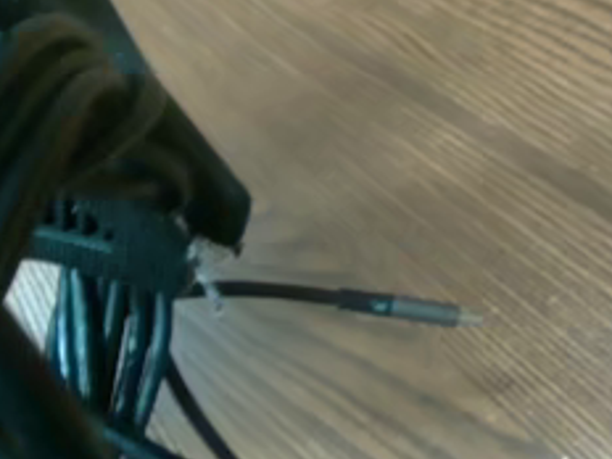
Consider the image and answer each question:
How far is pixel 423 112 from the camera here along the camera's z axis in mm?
397

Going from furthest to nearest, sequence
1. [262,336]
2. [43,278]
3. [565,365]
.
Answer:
[43,278] → [262,336] → [565,365]

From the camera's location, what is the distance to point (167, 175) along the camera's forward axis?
158mm

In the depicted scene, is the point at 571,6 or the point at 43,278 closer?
the point at 571,6

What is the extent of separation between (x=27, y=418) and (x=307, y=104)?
0.368m

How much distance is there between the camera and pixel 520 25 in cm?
38.1

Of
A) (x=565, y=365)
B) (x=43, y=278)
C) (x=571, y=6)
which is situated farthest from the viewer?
(x=43, y=278)

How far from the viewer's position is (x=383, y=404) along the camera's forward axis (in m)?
0.357

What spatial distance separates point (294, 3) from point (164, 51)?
10.9 cm

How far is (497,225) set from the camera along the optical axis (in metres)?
0.352

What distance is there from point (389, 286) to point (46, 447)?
29.0 centimetres

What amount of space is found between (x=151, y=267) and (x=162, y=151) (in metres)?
0.022

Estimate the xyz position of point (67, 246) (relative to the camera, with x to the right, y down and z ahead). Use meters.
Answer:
(-0.047, 0.003, 0.167)

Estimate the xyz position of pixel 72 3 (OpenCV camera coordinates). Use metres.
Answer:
(-0.044, -0.043, 0.162)

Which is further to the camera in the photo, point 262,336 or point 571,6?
point 262,336

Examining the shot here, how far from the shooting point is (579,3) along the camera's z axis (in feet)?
1.195

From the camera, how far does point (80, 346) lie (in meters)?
0.178

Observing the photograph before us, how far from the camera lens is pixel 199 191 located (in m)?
0.163

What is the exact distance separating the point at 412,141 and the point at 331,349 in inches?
4.04

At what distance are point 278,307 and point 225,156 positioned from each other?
0.106 metres

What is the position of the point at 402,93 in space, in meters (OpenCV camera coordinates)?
(0.046, -0.065, 0.410)

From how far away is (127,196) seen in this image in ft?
0.511

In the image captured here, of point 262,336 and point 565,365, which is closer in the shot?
point 565,365
